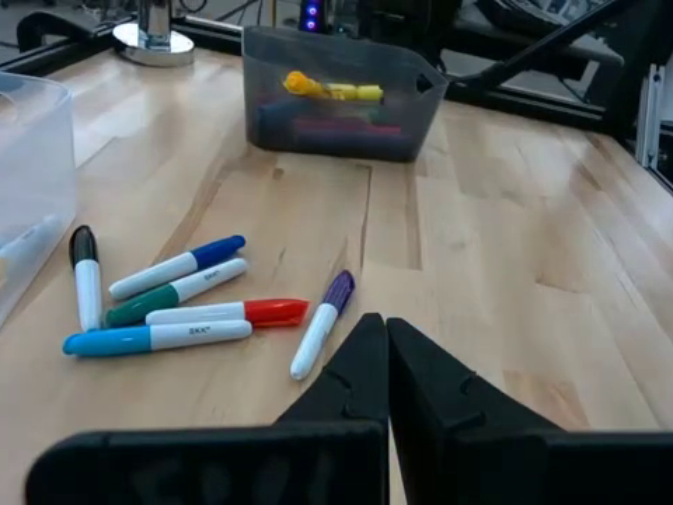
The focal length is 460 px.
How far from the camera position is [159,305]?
0.267m

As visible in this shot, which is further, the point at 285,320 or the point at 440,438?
the point at 285,320

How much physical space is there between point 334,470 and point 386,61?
17.63 inches

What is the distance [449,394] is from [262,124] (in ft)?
1.395

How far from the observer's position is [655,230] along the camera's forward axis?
485mm

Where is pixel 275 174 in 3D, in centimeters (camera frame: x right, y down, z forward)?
(-5.8, -7.4, 43.3)

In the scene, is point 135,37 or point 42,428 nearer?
point 42,428

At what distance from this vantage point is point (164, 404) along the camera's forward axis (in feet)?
0.732

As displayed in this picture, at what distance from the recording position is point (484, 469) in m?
0.049

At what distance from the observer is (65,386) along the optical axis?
0.224 meters

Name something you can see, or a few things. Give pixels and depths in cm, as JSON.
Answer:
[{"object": "loose markers", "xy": [177, 298], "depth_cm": 27.4}]

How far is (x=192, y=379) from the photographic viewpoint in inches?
9.37

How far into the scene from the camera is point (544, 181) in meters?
0.531

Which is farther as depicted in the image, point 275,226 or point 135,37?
point 135,37

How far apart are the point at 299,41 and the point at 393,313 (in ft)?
0.881

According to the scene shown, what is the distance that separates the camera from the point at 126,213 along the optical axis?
1.142ft

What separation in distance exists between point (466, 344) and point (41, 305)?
260mm

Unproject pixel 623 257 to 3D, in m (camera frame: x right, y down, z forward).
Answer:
(0.277, 0.005, 0.428)
